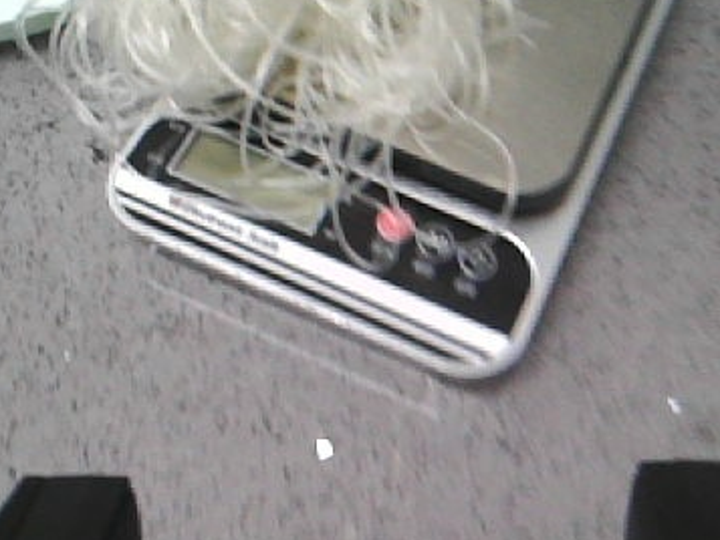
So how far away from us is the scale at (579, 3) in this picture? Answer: around 35.2 centimetres
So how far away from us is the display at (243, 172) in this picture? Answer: around 33.3 centimetres
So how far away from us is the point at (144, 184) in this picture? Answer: around 33.1 centimetres
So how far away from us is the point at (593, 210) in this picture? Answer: around 35.5 centimetres
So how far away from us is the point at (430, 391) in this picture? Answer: around 32.2 centimetres
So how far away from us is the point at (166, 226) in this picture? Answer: around 32.5 centimetres
